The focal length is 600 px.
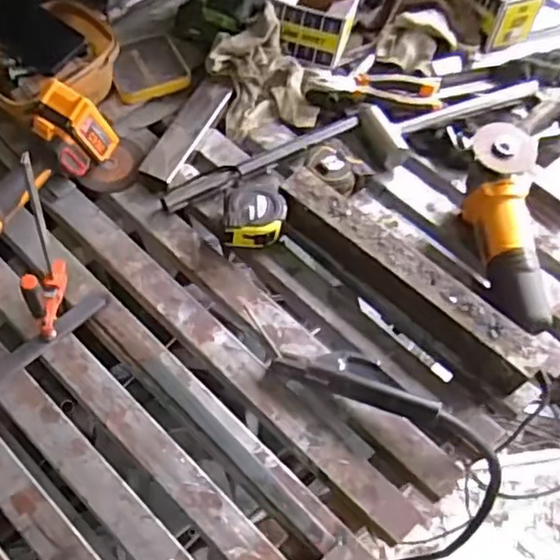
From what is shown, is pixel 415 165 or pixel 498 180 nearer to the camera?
pixel 498 180

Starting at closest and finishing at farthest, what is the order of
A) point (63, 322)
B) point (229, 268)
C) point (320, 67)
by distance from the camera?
point (63, 322), point (229, 268), point (320, 67)

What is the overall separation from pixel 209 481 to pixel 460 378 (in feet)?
1.196

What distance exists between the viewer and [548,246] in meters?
0.932

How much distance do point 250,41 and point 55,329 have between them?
51.5 centimetres

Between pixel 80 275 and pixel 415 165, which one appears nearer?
pixel 80 275

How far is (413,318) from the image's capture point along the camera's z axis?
82.7 cm

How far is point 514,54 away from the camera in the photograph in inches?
41.93

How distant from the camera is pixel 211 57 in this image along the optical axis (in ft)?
3.141

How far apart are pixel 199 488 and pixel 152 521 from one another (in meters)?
0.065

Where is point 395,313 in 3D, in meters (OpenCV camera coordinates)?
(0.147, 0.051, 0.843)

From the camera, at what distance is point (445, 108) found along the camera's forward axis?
1004 millimetres

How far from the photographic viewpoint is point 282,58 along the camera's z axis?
97.9cm

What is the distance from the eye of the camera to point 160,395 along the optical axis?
710 millimetres

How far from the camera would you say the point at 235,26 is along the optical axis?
0.992 meters

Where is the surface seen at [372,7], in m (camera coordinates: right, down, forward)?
(0.135, -0.427, 1.121)

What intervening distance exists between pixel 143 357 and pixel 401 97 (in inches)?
22.49

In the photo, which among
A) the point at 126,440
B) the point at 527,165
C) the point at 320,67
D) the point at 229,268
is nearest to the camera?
the point at 126,440

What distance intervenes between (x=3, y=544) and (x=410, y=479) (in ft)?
1.542

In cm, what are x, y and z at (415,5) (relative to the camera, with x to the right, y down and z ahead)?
(19.3, -40.7, 107.7)

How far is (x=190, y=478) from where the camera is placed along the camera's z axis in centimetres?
66.5

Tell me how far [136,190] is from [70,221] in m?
0.105

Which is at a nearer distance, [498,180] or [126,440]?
[126,440]
